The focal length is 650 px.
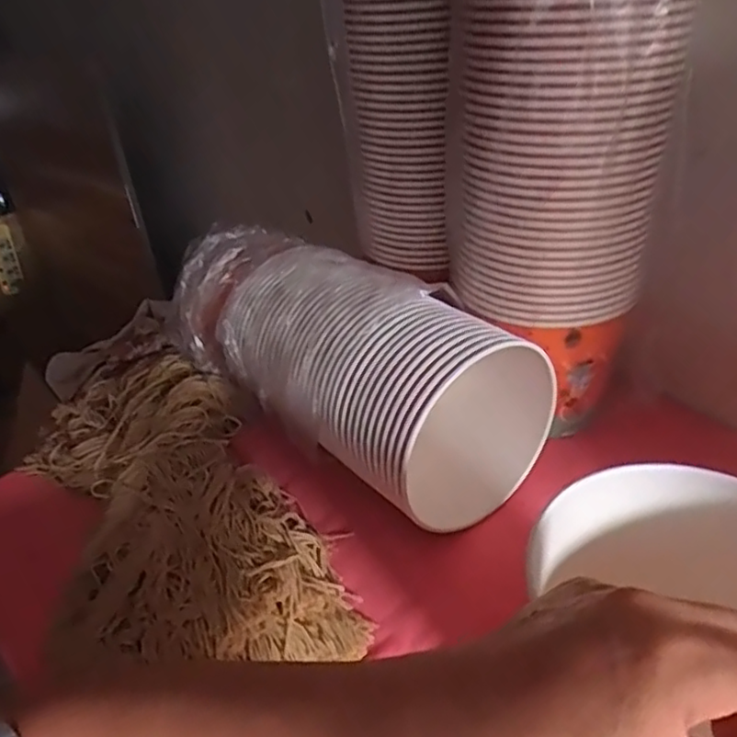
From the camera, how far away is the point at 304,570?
49.1cm

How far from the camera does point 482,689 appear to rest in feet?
0.83

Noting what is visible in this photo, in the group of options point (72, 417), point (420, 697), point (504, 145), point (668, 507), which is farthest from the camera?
point (72, 417)

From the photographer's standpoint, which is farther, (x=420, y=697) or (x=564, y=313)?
(x=564, y=313)

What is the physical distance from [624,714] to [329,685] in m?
0.13

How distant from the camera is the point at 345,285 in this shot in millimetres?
570

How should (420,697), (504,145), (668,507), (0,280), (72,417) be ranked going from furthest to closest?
(0,280)
(72,417)
(504,145)
(668,507)
(420,697)

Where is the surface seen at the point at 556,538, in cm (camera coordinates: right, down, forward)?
(11.2, 10.1, 38.7)

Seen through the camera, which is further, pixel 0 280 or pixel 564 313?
pixel 0 280

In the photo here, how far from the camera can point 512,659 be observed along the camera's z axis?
0.26 metres

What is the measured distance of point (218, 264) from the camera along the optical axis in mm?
678

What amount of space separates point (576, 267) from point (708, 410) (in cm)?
23.0

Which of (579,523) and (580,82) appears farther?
(580,82)

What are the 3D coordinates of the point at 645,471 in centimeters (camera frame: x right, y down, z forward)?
(16.3, 6.1, 38.3)

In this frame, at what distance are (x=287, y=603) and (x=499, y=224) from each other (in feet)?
1.09

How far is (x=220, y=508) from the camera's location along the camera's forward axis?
51.0 cm

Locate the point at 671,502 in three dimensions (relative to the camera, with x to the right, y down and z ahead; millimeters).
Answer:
(177, 78, 382)

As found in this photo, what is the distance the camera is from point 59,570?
0.64 m

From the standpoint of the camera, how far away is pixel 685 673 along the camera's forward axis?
8.77 inches

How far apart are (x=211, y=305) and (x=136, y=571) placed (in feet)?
0.92

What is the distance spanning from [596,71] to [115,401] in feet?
1.71

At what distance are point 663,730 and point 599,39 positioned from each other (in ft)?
1.30

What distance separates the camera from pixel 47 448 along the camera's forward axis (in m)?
0.64
